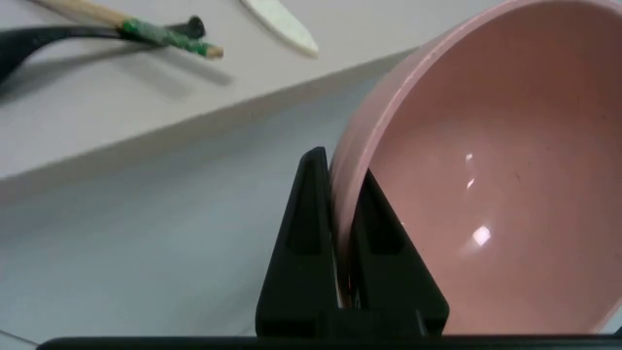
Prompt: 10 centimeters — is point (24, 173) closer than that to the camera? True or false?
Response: False.

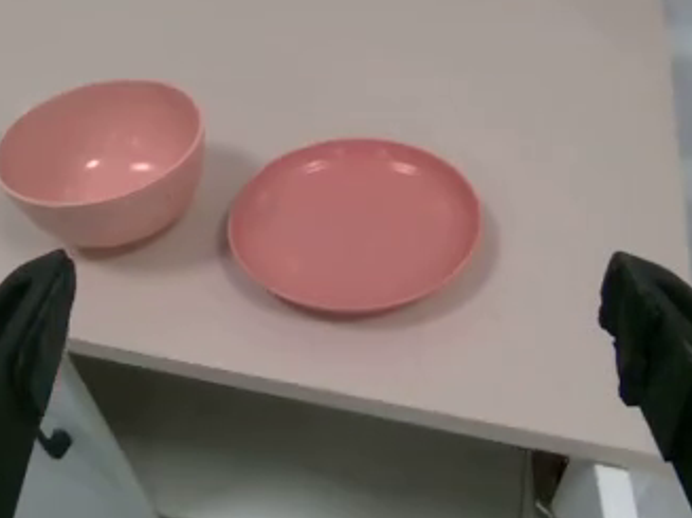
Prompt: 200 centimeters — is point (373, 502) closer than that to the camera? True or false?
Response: True.

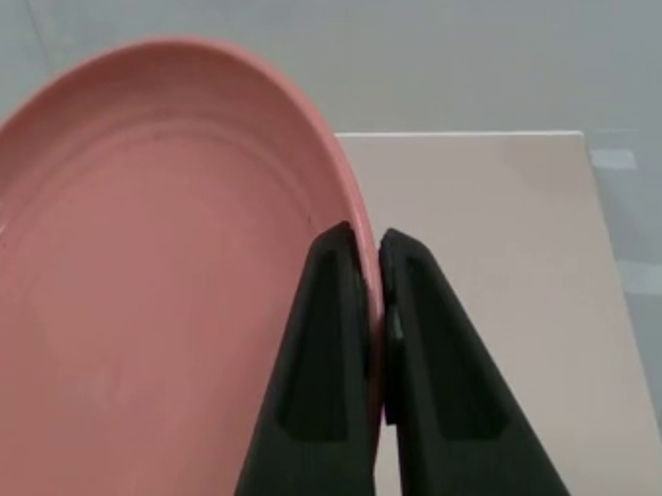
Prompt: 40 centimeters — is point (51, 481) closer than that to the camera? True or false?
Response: True.

